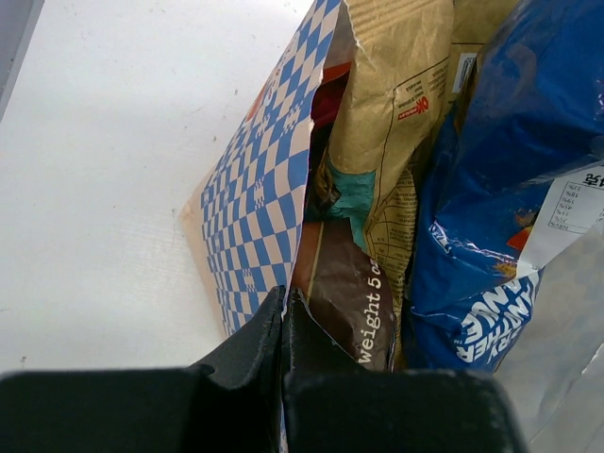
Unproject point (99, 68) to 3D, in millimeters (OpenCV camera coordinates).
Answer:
(-216, -167, 376)

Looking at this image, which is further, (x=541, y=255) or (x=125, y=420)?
(x=541, y=255)

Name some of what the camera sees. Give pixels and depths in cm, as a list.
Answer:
- checkered wall [255,189]: 16.4 cm
- crinkly blue packet [481,236]: 16.2 cm
- matte tan packet [396,94]: 12.7 cm
- glossy brown packet [349,293]: 15.2 cm

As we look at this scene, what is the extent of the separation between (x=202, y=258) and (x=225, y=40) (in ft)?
0.81

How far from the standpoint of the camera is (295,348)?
8.5 centimetres

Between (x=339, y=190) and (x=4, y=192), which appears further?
(x=4, y=192)

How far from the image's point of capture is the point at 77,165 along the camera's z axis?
354 millimetres

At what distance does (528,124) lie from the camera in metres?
0.12

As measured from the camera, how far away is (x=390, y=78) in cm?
12.4

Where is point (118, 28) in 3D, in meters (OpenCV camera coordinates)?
(-0.203, -0.215, 0.389)

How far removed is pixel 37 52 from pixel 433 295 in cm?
43.7

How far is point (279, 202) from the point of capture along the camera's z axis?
13.9 cm

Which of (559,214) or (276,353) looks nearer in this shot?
(276,353)

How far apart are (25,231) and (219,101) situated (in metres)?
0.23

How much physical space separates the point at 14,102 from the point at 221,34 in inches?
8.62

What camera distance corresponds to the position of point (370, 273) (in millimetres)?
156

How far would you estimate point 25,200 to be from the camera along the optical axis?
1.109ft

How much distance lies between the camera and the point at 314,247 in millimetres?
153
